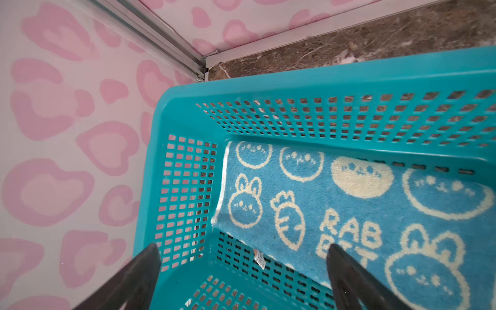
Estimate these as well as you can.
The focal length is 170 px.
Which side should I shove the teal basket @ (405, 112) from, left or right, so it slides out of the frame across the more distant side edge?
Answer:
right
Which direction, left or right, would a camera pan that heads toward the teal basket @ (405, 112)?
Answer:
right
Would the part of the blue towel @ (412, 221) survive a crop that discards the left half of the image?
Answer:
yes
